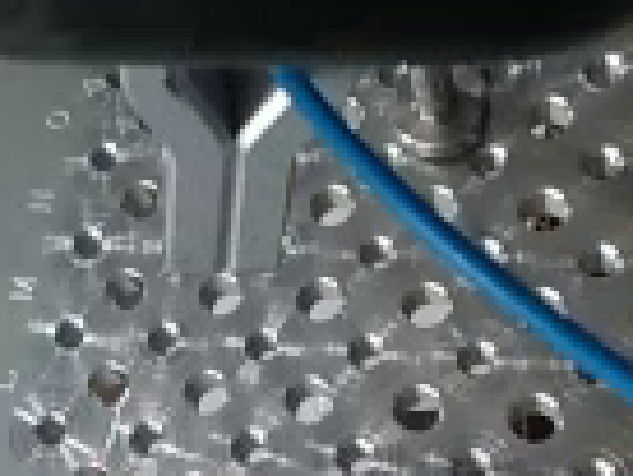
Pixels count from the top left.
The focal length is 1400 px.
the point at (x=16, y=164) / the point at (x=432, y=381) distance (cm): 10.2
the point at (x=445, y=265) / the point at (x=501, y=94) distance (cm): 3.7
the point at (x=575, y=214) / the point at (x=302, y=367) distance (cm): 5.8
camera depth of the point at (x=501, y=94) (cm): 28.4
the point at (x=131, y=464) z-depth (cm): 26.7
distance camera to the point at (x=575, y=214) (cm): 27.1
